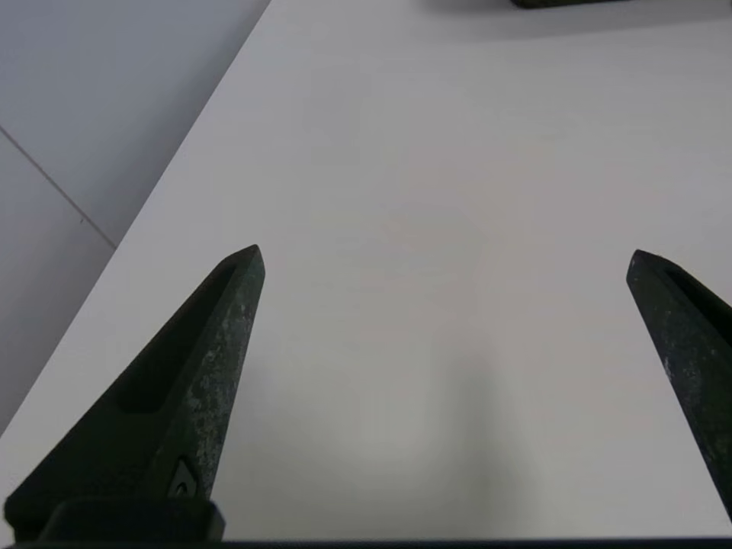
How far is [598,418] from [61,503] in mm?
184

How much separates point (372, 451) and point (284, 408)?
1.86 inches

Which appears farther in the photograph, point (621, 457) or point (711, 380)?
point (621, 457)

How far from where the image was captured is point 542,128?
0.31 meters

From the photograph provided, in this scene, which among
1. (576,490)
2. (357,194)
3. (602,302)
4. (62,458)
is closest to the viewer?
(62,458)

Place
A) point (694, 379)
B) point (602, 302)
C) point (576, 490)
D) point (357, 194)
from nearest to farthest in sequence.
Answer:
1. point (694, 379)
2. point (576, 490)
3. point (602, 302)
4. point (357, 194)

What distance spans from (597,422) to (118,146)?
0.36 metres

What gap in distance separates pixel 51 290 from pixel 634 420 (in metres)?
0.34

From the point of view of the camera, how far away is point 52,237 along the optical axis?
32.4 centimetres

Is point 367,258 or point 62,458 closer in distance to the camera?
point 62,458

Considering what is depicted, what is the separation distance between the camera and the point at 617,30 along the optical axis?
361 mm

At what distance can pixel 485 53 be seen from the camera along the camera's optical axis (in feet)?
1.25

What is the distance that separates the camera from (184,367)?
85 mm

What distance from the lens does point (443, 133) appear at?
1.077 feet

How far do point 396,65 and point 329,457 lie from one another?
0.31 m

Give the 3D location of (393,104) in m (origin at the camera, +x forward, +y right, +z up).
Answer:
(0.363, 0.021, 0.126)

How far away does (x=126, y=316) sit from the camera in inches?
11.37

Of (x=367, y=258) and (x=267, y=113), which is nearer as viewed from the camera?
(x=367, y=258)

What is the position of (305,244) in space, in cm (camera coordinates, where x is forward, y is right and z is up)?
(29.1, -3.5, 1.8)

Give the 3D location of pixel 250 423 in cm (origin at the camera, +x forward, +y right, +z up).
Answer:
(22.6, -5.2, -6.7)

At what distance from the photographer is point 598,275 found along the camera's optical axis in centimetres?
23.0

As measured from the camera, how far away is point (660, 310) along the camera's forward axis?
10.5 centimetres

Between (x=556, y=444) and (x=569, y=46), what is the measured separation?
306 mm
